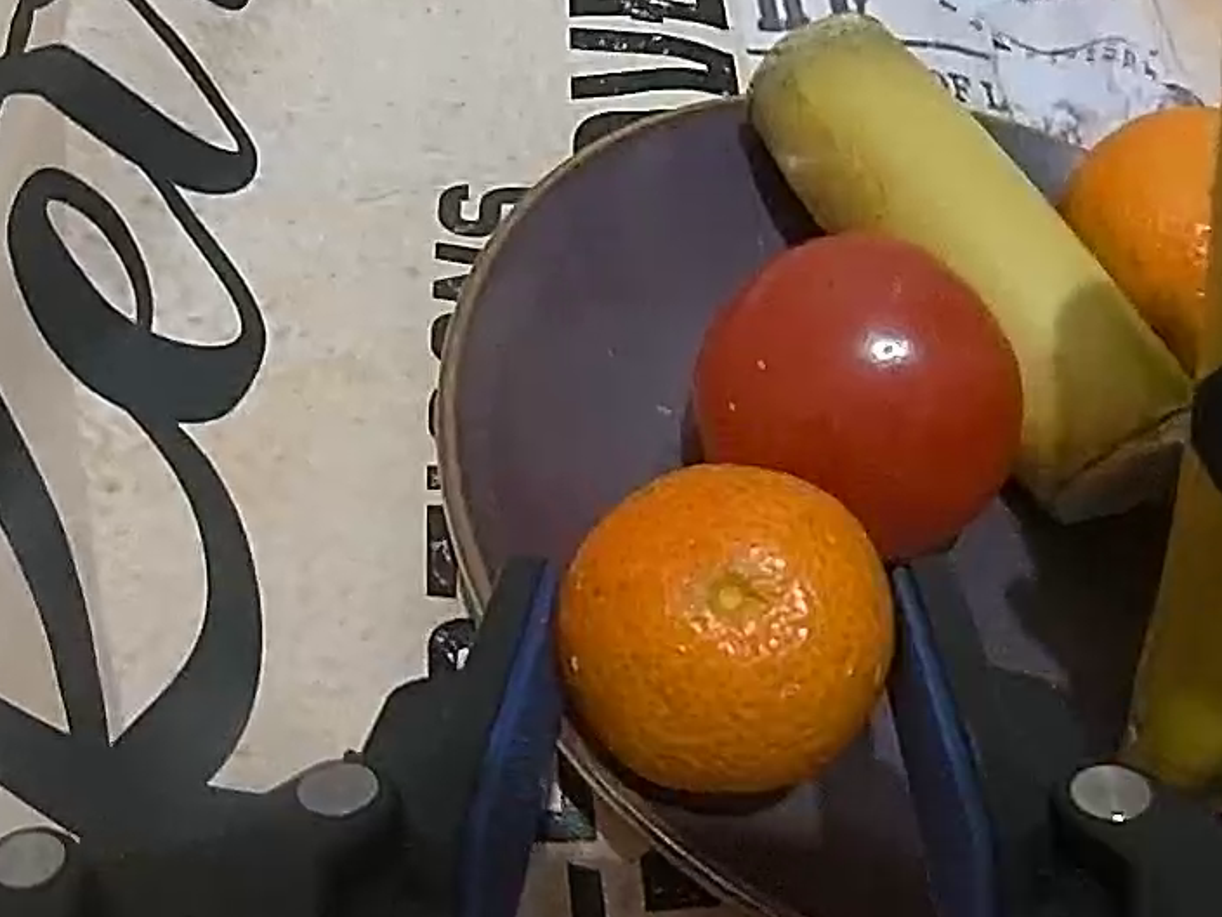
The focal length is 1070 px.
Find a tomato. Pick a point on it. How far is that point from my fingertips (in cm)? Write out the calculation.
Where the fingertips would meet: pixel (733, 595), depth ≈ 13.1 cm
Tomato: pixel (853, 369), depth ≈ 14.5 cm
Ahead = object depth - fingertip depth = 14.5 - 13.1 = 1.4 cm
Right of the fingertips ≈ 1.6 cm
Down from the fingertips ≈ -2.8 cm
Straight-line distance = sqrt(ahead^2 + right^2 + down^2) = sqrt(1.4^2 + 1.6^2 + (-2.8)^2) = 3.5 cm
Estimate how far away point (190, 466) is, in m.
0.160
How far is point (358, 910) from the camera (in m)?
0.067
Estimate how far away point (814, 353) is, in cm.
14.6
